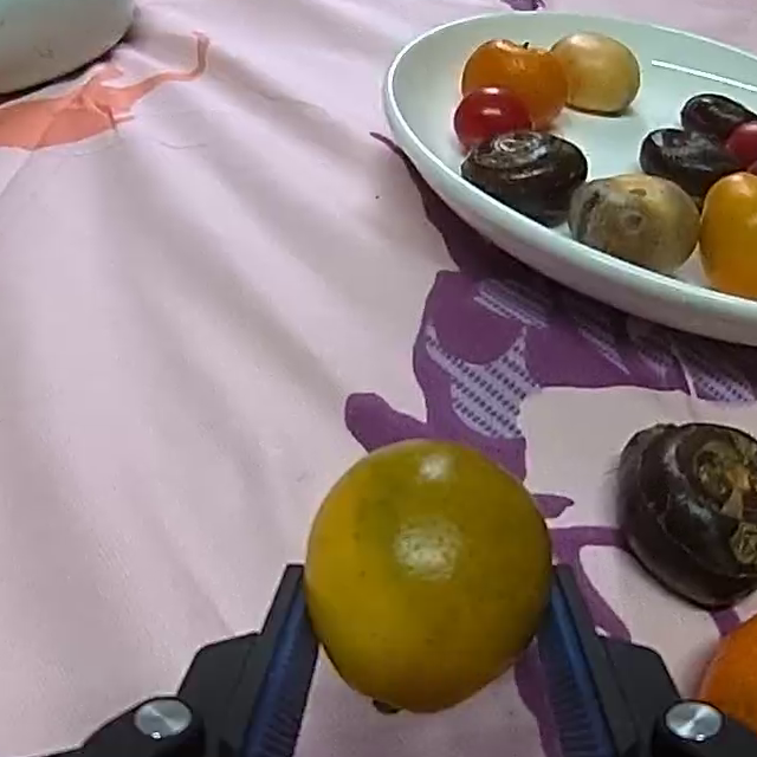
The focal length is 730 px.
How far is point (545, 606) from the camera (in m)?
0.107
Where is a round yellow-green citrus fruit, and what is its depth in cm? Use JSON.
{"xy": [428, 576], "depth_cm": 9.7}
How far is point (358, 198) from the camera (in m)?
0.259
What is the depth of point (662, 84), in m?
0.340
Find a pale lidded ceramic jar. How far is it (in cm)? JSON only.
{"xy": [20, 2], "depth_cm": 28.4}
